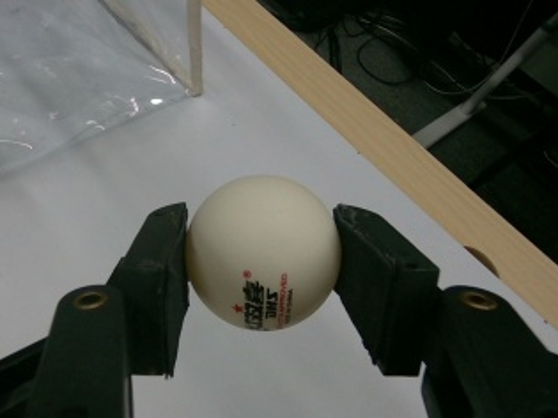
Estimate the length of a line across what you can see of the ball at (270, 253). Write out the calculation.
Actual size ≈ 3.5 cm
Opposite edges: (186, 253), (339, 253)
Size in pixels = 339 − 186 = 153 px
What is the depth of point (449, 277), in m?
0.30
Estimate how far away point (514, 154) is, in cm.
92.9
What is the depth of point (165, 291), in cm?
7.2
